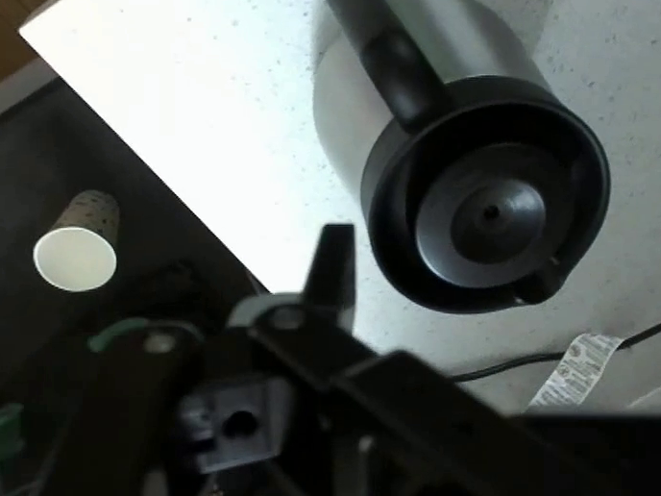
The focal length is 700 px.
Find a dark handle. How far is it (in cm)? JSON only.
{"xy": [399, 69], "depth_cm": 33.1}
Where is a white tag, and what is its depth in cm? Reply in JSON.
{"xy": [570, 384], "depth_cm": 64.8}
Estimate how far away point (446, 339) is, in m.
0.638
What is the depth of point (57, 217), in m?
0.903
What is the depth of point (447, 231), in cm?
35.7
